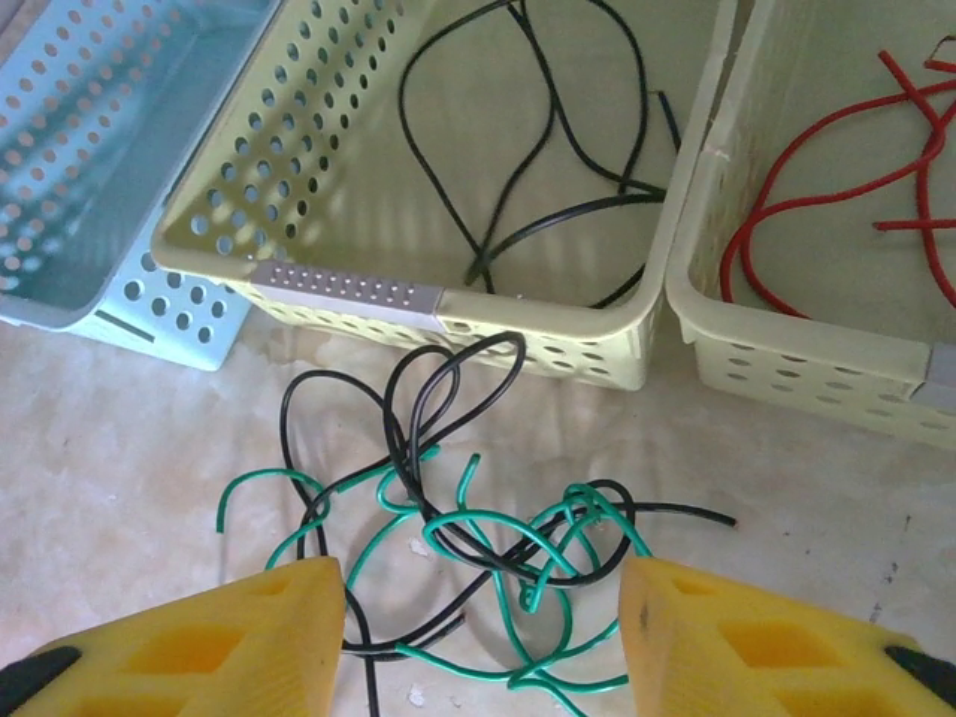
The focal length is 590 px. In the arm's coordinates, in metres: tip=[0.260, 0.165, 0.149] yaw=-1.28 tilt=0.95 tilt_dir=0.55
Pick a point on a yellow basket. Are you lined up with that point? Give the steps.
Yellow basket: at (303, 205)
Going straight down, the gripper lands at: (607, 620)
Offset right in the picture: about -0.138 m
Offset up in the picture: about 0.207 m
Picture right, in the arm's axes = (cos(yaw), sin(yaw)) = (cos(-1.28), sin(-1.28)) = (0.287, -0.958)
Picture up, in the arm's axes = (-sin(yaw), cos(yaw)) = (0.958, 0.287)
Move = offset right * picture right + offset up * picture up = -0.138 * (0.287, -0.958) + 0.207 * (0.958, 0.287) = (0.159, 0.192) m
New position = tip + move = (0.260, 0.165) + (0.159, 0.192) = (0.419, 0.357) m
Distance to move = sqrt(0.159^2 + 0.192^2) = 0.249 m
Lined up (within 0.02 m)? 0.249 >= 0.02, so no
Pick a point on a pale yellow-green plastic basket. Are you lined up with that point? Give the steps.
Pale yellow-green plastic basket: at (871, 365)
Going straight down, the gripper lands at: (607, 620)
Offset right in the picture: about 0.079 m
Offset up in the picture: about 0.051 m
Picture right, in the arm's axes = (cos(yaw), sin(yaw)) = (cos(-1.28), sin(-1.28)) = (0.287, -0.958)
Picture up, in the arm's axes = (-sin(yaw), cos(yaw)) = (0.958, 0.287)
Move = offset right * picture right + offset up * picture up = 0.079 * (0.287, -0.958) + 0.051 * (0.958, 0.287) = (0.072, -0.061) m
New position = tip + move = (0.260, 0.165) + (0.072, -0.061) = (0.332, 0.104) m
Distance to move = sqrt(0.072^2 + (-0.061)^2) = 0.094 m
Lined up (within 0.02 m)? 0.094 >= 0.02, so no
